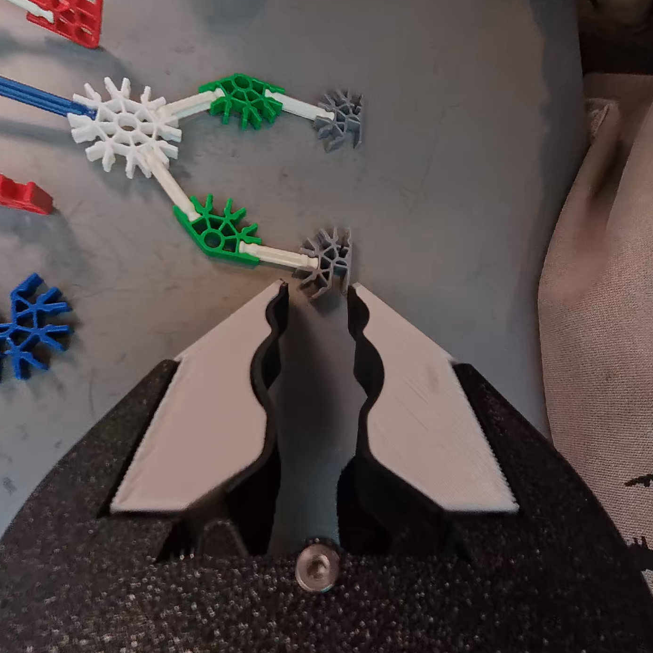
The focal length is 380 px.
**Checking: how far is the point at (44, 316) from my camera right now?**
About 13.0 centimeters from the camera.

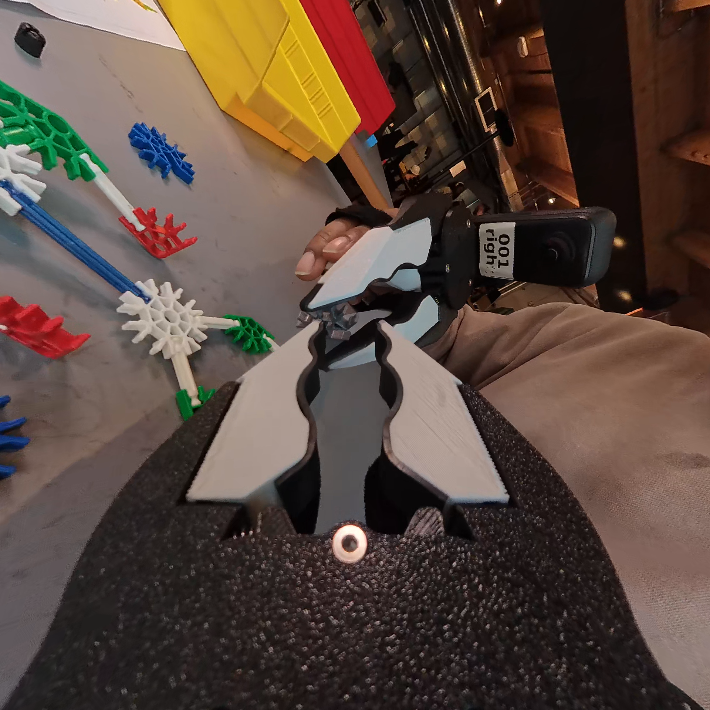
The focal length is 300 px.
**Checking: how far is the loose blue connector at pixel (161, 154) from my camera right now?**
About 18.9 centimeters from the camera.

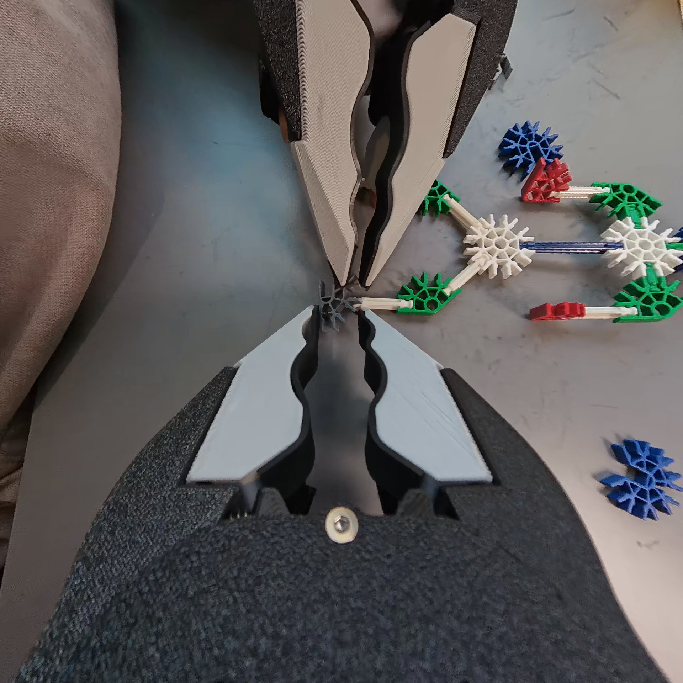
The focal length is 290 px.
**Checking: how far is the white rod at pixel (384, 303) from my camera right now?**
About 15.6 centimeters from the camera.

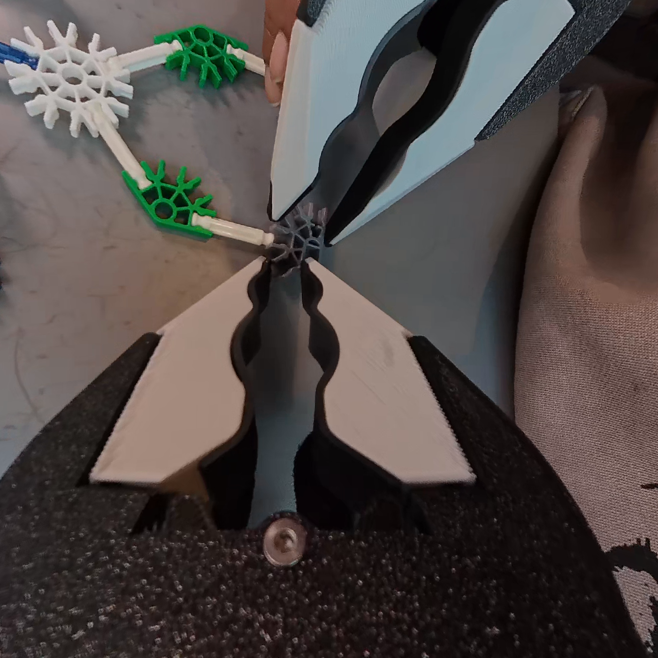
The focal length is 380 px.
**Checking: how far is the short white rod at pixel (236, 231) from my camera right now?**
About 14.3 centimeters from the camera.

